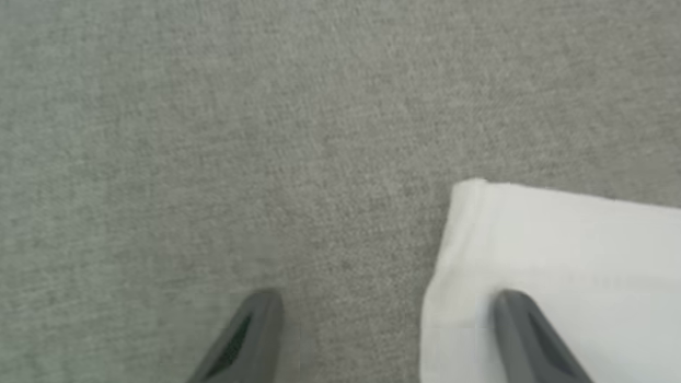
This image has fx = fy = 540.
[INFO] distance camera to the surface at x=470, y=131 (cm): 11.9
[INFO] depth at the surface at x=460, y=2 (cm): 13.2
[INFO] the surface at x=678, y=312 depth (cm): 11.0
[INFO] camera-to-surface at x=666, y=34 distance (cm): 13.0
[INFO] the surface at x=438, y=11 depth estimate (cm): 13.1
